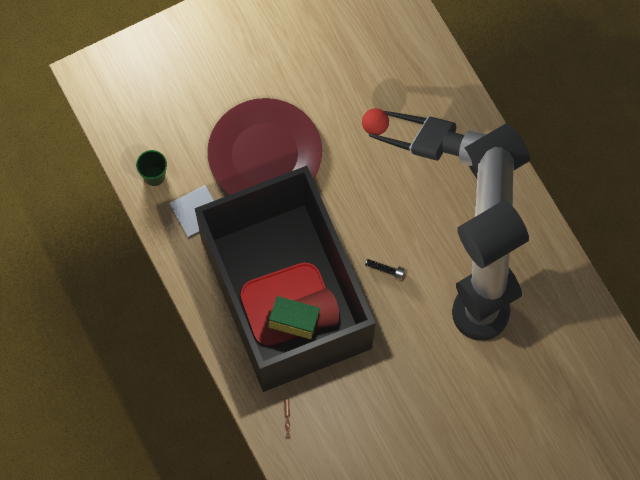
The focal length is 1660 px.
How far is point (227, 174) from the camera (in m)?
3.798
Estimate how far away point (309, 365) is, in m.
3.594
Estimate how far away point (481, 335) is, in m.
3.660
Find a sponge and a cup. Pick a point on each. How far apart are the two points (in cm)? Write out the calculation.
Sponge: at (294, 317), depth ≈ 354.2 cm
Cup: at (152, 167), depth ≈ 381.1 cm
Offset across the image ≈ 46.7 cm
Depth offset = 381.1 - 354.2 = 26.9 cm
Total distance = √(offset across the image² + depth offset²) = √(46.7² + 26.9²) = 53.9 cm
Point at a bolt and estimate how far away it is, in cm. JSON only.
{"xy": [387, 269], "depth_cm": 371.9}
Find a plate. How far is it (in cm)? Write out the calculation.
Pixel: (262, 143)
Edge pixels: (207, 153), (318, 133)
Apparent size = √((318 - 207)² + (153 - 133)²) = 113 px
True size ≈ 25.9 cm
Depth = focal length · true size / apparent size = 1660 · 25.9 / 113 = 380.5 cm
